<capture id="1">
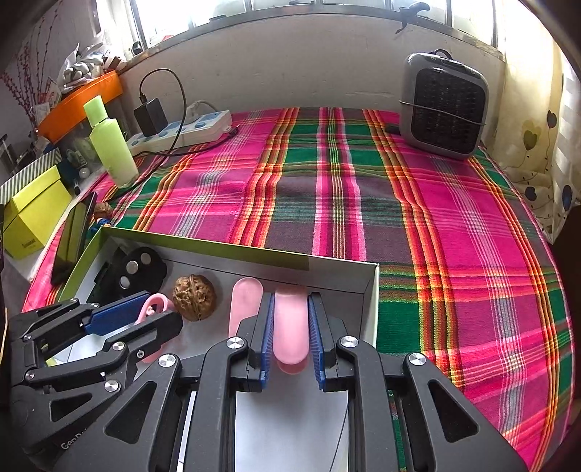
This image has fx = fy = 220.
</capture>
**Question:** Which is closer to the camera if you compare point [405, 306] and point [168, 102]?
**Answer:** point [405, 306]

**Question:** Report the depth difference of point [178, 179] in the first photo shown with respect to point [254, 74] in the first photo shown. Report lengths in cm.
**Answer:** -12.7 cm

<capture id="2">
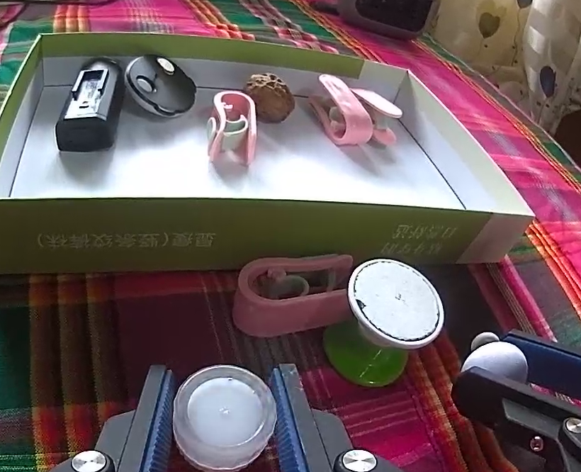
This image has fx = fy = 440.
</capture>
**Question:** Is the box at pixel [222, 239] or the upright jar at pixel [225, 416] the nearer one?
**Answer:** the upright jar

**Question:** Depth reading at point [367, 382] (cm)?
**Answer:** 14.3 cm

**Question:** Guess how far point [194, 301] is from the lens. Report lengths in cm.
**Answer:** 14.9 cm

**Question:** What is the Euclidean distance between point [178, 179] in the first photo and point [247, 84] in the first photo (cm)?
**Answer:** 30.6 cm

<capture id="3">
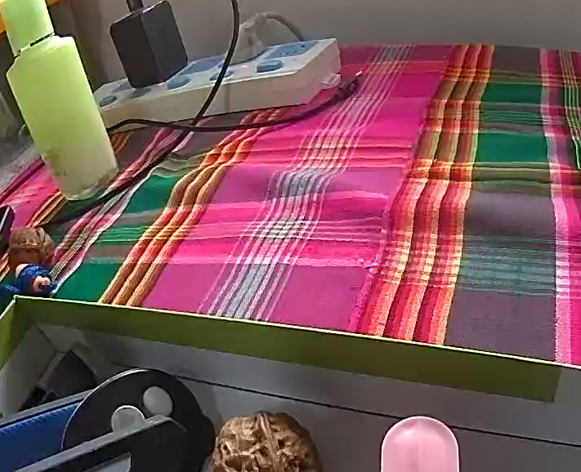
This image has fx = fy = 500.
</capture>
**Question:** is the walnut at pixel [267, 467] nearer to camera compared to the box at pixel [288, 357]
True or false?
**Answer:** true

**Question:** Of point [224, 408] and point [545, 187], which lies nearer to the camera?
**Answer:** point [224, 408]

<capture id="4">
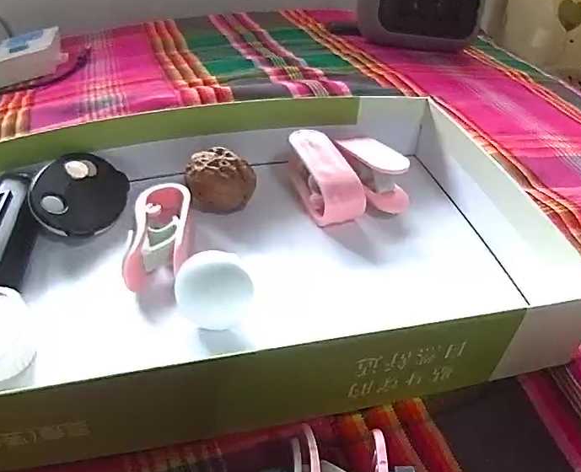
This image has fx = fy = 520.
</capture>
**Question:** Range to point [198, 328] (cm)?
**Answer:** 17.1 cm

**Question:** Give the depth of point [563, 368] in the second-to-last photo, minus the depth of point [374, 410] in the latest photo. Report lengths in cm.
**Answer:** -5.2 cm

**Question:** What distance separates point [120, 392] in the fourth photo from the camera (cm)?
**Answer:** 11.6 cm

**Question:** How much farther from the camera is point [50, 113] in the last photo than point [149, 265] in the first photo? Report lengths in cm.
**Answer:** 16.3 cm

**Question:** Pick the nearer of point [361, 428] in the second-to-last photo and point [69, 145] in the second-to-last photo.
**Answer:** point [361, 428] in the second-to-last photo

